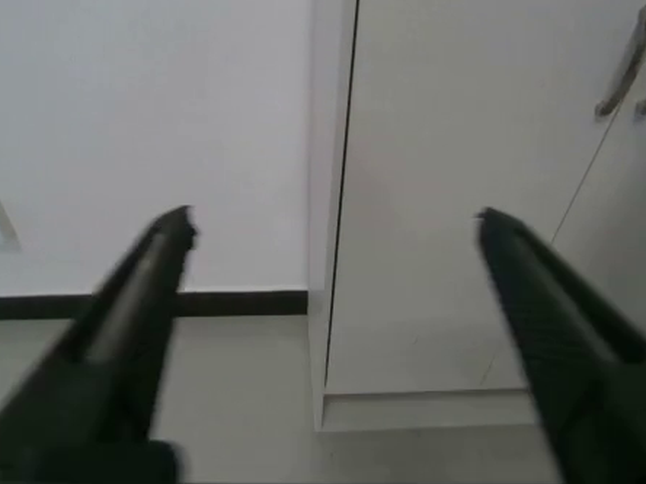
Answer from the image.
Which one is deeper in the image, the handles @ x=636, y=58 or the spot at pixel x=246, y=262? Reply in plain English.
=> The spot at pixel x=246, y=262 sits farther back.
I'd like to know the distance between the handles @ x=636, y=58 and the spot at pixel x=246, y=262. Reply in plain English.
=> Straight line: 58.3 cm.
Please tell me the depth of the spot at pixel x=291, y=125 as seen from the camera. Reply in plain English.
=> About 62.4 cm.
